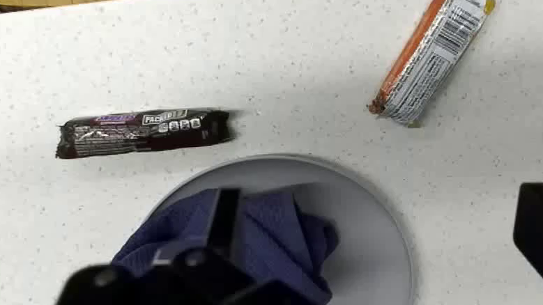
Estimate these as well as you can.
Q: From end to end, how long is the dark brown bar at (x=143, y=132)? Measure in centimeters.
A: I make the dark brown bar at (x=143, y=132) about 13.5 cm.
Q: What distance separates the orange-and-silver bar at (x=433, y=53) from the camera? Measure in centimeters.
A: Estimated at 39.3 cm.
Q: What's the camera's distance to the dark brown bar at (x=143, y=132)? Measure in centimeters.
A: The depth is 40.1 cm.
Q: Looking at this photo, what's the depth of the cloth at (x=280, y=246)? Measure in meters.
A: That's 0.390 m.
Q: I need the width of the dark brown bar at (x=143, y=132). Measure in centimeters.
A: It's about 3.2 cm across.
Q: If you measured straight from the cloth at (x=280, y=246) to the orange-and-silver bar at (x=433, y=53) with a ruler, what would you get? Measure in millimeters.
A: My estimate is 190 mm.
